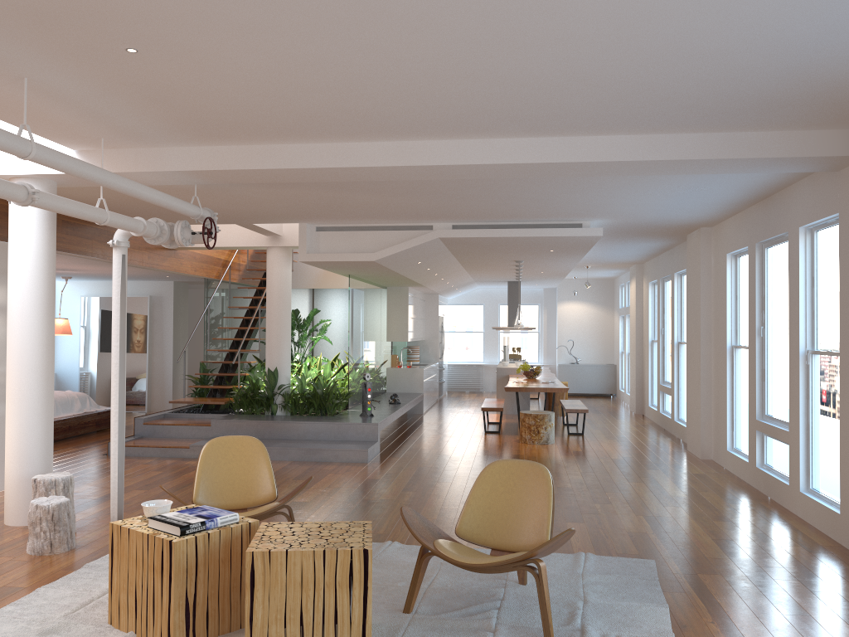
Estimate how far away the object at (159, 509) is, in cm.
372.7
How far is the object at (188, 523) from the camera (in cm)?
361.4
